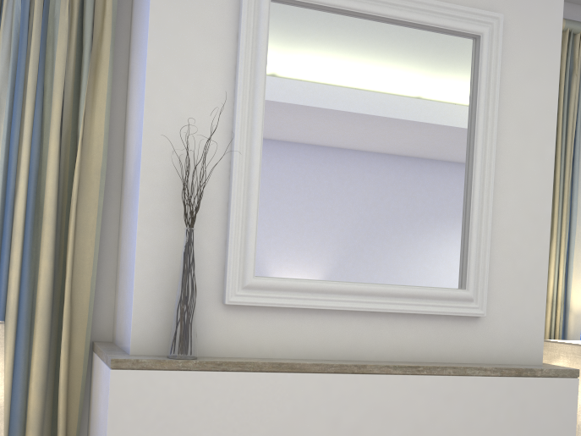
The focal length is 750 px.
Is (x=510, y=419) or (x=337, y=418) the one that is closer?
(x=337, y=418)

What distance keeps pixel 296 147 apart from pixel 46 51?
0.80 metres

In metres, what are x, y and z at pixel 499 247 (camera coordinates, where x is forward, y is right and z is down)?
(2.39, 0.66, 0.10)

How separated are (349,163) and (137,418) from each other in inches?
37.0

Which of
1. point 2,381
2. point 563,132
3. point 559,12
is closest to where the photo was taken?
point 2,381

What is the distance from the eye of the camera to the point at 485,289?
2.33m

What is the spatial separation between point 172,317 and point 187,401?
22cm

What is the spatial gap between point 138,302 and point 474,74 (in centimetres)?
124

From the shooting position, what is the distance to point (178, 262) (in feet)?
6.66

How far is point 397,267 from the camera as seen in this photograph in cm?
225

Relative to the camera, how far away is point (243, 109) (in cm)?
210

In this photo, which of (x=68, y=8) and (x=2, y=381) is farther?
(x=68, y=8)

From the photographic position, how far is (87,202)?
2.27 metres

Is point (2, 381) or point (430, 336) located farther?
point (430, 336)

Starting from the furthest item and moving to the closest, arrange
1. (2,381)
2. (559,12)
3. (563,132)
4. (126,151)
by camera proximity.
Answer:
(563,132) > (559,12) > (126,151) > (2,381)

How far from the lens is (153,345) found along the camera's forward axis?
199cm

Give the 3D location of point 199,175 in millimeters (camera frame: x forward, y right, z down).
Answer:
(2068, -251, -115)

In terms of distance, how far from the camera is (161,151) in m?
2.03

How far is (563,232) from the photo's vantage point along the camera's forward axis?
9.40 ft

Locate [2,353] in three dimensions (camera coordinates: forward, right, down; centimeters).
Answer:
(194, -76, 36)

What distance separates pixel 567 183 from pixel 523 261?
0.62 metres

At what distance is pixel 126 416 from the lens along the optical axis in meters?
1.86

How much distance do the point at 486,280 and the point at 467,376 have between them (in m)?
0.31
